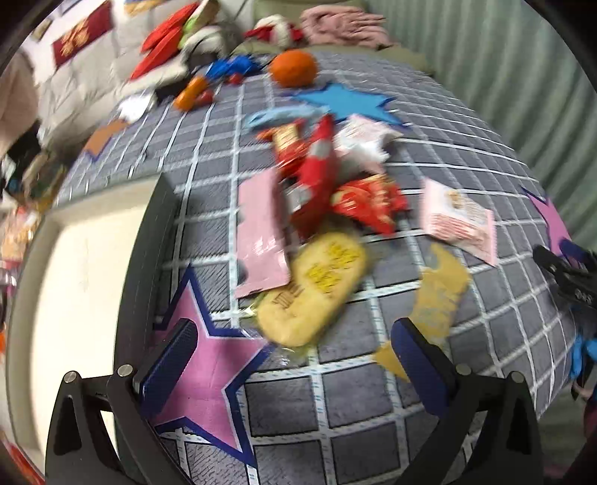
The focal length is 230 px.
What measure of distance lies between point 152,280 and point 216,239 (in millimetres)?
54

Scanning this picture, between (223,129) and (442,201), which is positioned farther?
(223,129)

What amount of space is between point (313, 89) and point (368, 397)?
0.37 metres

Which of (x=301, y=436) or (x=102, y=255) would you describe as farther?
(x=102, y=255)

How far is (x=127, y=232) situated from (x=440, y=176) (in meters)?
0.30

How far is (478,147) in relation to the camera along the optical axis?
237 mm

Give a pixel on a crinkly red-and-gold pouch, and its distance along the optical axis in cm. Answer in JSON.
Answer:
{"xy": [370, 202], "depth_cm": 14.0}

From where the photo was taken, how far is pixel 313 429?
0.309ft

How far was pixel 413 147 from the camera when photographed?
21.8cm

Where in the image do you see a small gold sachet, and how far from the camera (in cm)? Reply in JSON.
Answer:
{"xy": [438, 299], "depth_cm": 13.1}

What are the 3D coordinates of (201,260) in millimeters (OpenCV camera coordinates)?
(-67, 12, 149)

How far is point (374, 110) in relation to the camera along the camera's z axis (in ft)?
0.86

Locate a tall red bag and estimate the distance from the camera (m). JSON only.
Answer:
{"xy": [310, 175], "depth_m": 0.132}

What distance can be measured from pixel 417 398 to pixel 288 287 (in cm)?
10.5

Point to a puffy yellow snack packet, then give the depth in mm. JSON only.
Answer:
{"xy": [314, 291], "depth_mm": 124}

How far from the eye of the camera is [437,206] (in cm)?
15.7

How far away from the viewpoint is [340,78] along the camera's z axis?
32.8 centimetres

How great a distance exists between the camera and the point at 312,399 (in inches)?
4.09

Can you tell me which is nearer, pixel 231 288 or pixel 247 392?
pixel 247 392

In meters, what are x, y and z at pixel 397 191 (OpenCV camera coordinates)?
(0.073, -0.038, 0.157)

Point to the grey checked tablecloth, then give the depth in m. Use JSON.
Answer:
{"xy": [374, 411], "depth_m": 0.098}

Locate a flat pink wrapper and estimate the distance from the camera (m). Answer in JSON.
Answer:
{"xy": [262, 232], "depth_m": 0.142}

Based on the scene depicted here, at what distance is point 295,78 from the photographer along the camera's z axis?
0.27 metres
